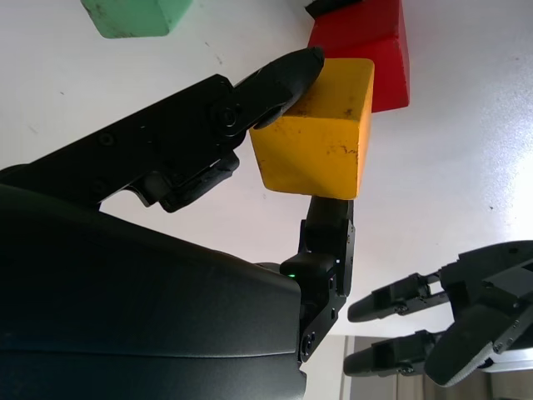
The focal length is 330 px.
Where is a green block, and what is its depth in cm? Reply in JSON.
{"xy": [117, 18], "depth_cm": 17.7}
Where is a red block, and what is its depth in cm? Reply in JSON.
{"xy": [365, 29], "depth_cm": 16.6}
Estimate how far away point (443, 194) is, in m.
0.31
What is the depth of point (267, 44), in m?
0.22
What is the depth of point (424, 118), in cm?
24.5
